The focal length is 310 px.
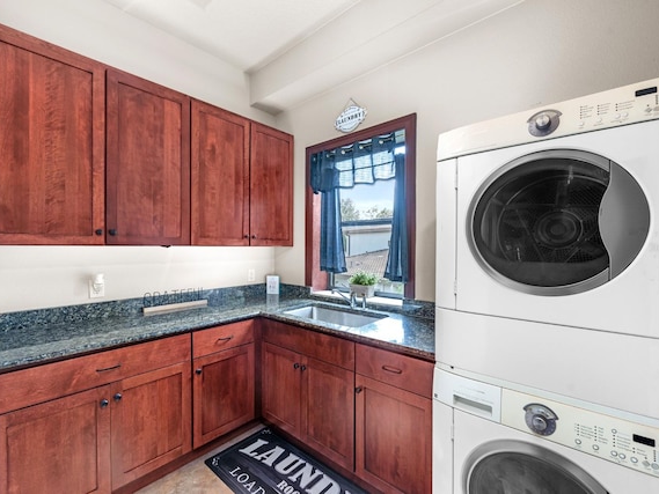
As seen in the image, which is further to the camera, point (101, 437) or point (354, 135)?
point (354, 135)

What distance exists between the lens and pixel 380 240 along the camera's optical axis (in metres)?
2.43

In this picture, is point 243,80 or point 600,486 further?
point 243,80

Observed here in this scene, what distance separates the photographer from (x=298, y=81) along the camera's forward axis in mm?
2378

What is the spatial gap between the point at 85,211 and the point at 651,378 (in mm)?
2367

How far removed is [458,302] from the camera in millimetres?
1218

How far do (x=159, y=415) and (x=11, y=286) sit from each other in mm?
1074

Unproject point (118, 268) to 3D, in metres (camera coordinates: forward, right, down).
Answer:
(2.02, -1.41, 0.15)

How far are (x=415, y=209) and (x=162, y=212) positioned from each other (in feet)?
5.32

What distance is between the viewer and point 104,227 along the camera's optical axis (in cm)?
166

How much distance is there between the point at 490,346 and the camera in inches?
44.7

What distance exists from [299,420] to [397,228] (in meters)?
1.42

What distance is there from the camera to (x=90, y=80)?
1607 millimetres

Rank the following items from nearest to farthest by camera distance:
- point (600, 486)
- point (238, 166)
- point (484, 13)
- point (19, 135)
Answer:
point (600, 486)
point (19, 135)
point (484, 13)
point (238, 166)

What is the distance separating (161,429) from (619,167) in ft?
7.67

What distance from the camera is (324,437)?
183cm

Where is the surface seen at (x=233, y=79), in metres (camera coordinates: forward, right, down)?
(2.63, -0.83, -1.45)

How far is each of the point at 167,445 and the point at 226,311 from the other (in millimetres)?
836

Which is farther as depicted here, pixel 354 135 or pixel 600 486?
pixel 354 135

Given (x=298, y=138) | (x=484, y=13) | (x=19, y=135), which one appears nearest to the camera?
(x=19, y=135)

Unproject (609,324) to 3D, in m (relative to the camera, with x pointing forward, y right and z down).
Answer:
(0.93, 0.83, 0.23)

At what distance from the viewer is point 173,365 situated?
175cm

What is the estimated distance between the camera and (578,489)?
3.24ft
